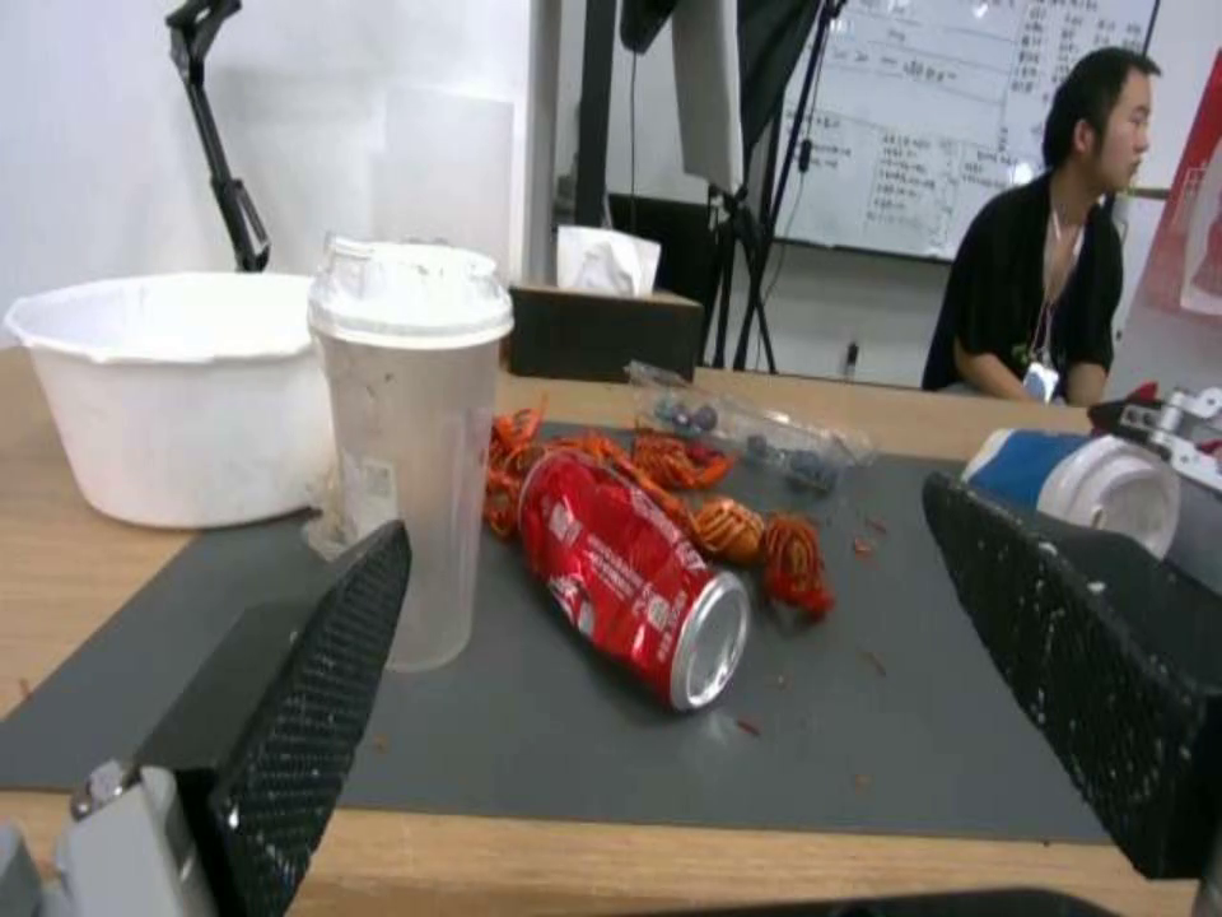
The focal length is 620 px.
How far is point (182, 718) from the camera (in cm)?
7.2
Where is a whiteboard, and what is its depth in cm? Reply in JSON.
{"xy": [923, 125], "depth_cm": 249.6}
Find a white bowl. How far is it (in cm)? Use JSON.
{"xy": [185, 383], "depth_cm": 34.5}
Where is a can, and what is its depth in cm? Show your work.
Location: (625, 575)
Edges: (523, 482), (733, 672)
Span in the image = sqrt((733 - 523)^2 + (672 - 482)^2) = 283 px
Physical span ≈ 14.5 cm
Distance from the camera = focal length * physical span / span in the image = 620 * 14.5 / 283 = 31.8 cm
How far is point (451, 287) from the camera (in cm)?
25.0
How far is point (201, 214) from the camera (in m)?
0.77
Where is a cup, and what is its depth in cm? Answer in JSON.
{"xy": [409, 320], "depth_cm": 23.9}
